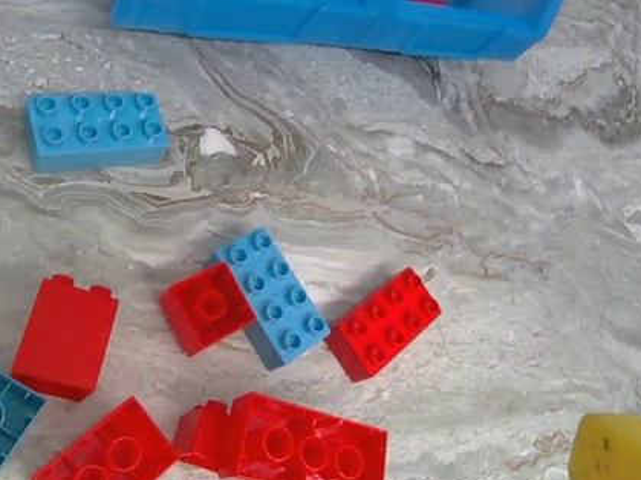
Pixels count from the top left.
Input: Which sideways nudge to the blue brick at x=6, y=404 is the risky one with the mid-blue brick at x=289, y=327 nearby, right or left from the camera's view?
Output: Right
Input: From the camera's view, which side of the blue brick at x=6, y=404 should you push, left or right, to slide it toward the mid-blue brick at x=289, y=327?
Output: Left
